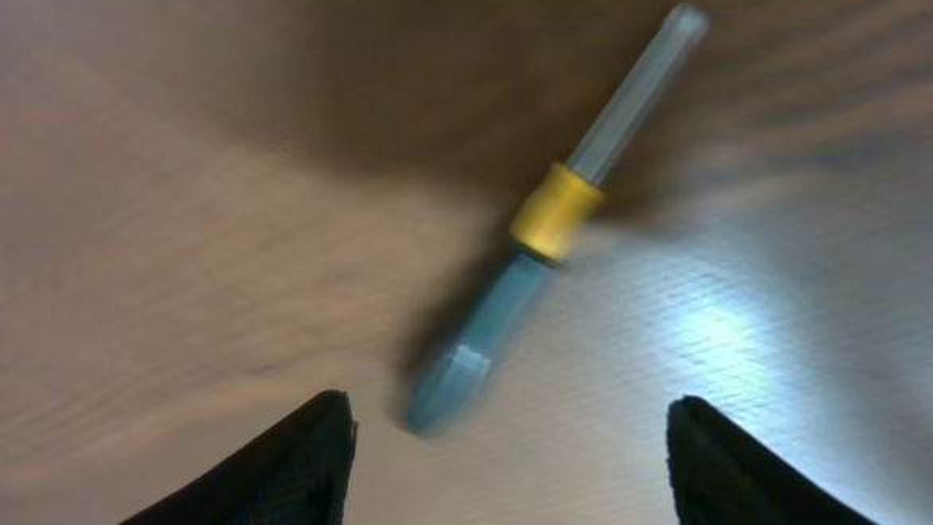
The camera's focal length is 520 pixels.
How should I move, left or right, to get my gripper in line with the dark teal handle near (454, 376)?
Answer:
left
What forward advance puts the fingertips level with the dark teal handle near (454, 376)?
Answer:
~5.8 centimeters
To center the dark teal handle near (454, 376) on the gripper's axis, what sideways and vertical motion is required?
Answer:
1.8 centimeters to the left, then 3.9 centimeters down
